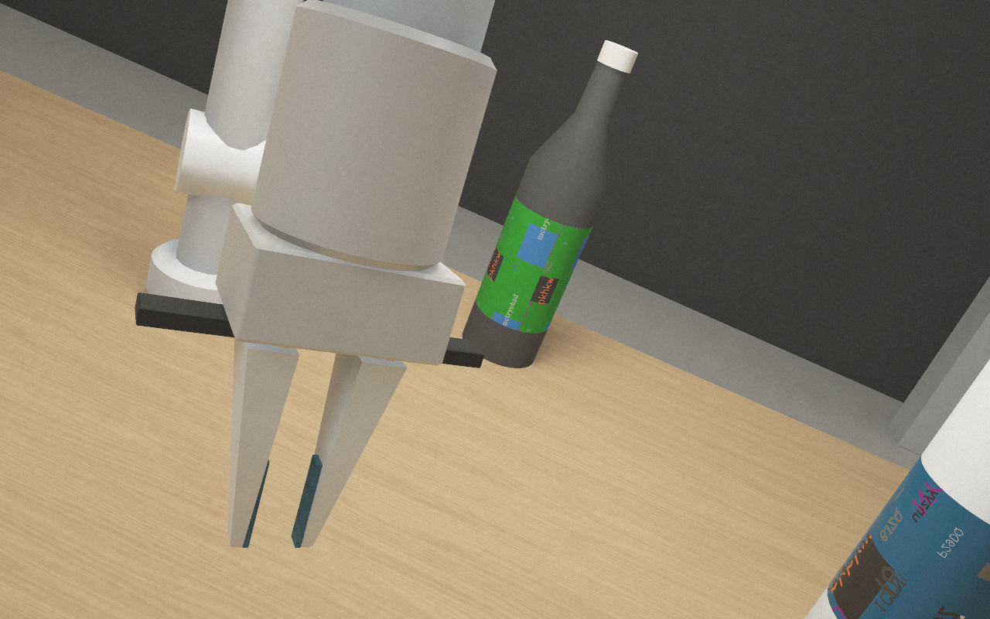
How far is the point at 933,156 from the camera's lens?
2879mm

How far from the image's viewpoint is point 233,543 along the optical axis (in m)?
0.27

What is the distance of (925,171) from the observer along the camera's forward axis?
9.518 feet

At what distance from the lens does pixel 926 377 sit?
277.6 centimetres

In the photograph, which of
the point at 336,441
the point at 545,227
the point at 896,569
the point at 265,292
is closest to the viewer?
the point at 265,292

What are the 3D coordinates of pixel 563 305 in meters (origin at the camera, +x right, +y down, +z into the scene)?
(0.245, -0.015, 2.825)

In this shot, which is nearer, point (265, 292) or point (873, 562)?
point (265, 292)

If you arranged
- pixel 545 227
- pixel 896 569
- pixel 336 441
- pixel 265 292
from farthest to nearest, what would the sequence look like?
pixel 545 227 → pixel 896 569 → pixel 336 441 → pixel 265 292

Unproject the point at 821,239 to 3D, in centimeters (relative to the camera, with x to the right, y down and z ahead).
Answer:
(127.4, -27.3, 307.1)

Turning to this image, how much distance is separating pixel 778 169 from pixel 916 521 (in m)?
2.77

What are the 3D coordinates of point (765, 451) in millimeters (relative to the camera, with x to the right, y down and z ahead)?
(269, 141, 783)

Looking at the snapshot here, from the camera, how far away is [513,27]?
10.198 ft

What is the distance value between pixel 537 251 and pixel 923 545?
36.9cm

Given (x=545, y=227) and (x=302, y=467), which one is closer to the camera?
(x=302, y=467)

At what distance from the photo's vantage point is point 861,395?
121.85 inches

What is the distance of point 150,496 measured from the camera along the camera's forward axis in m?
0.45

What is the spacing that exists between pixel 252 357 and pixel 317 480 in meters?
0.06

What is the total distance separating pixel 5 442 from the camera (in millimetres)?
450

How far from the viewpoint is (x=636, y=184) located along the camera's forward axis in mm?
3184

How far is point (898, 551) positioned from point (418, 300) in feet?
1.28

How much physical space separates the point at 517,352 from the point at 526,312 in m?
0.04

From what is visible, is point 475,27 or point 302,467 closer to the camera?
point 475,27

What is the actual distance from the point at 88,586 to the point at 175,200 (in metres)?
0.51
